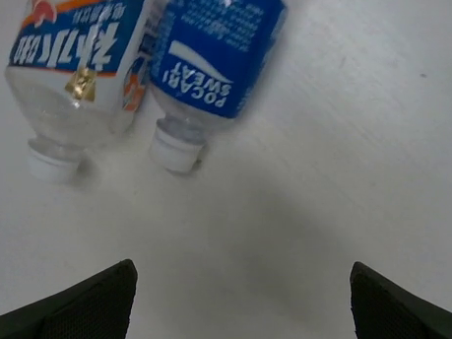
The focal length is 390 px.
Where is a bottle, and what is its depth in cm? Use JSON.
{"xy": [217, 31], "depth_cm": 19.5}
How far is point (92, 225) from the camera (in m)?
0.29
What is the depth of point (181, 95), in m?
0.21
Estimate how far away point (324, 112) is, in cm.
25.7
